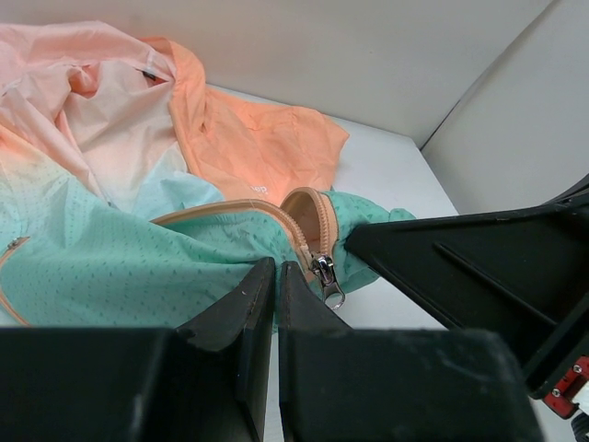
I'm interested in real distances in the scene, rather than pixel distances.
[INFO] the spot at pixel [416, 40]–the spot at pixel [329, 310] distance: 76.9 cm
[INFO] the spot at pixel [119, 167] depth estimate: 47.0 cm
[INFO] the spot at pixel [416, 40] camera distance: 70.8 cm
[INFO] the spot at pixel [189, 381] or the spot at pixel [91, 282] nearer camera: The spot at pixel [189, 381]
